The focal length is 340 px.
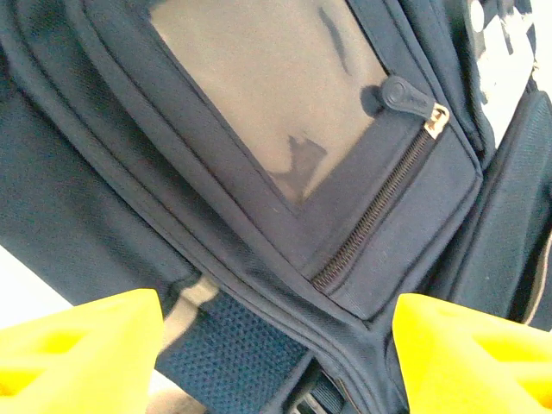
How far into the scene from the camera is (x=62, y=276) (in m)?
0.126

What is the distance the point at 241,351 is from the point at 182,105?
4.64 inches

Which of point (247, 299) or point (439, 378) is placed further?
point (247, 299)

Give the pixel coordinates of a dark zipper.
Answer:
(379, 198)

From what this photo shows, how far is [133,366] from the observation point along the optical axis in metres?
0.079

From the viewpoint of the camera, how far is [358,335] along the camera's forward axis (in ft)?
0.518

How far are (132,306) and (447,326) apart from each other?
0.071 meters

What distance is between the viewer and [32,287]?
0.135m

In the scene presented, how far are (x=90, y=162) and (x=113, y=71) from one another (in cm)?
3.3

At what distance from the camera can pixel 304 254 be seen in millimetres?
144

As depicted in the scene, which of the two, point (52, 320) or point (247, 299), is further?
point (247, 299)

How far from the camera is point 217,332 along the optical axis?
160 millimetres

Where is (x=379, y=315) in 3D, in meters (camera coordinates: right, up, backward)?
(0.051, -0.052, -0.161)

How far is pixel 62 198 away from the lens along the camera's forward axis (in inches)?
4.84

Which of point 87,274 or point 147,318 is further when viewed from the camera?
point 87,274

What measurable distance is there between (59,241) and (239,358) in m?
0.097

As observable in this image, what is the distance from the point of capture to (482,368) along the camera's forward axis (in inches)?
2.26

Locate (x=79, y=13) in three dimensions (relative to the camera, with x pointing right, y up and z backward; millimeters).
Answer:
(-62, 62, -108)
